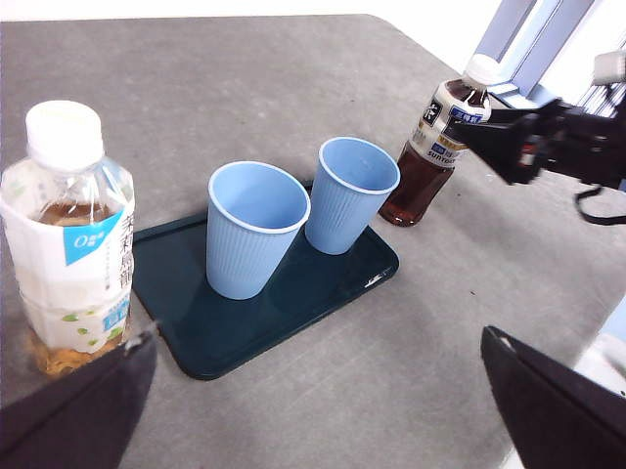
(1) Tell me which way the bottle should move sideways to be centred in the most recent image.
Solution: left
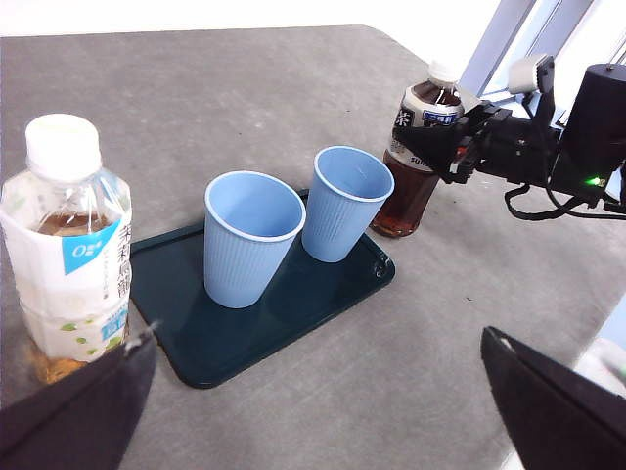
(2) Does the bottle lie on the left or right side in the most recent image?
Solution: left
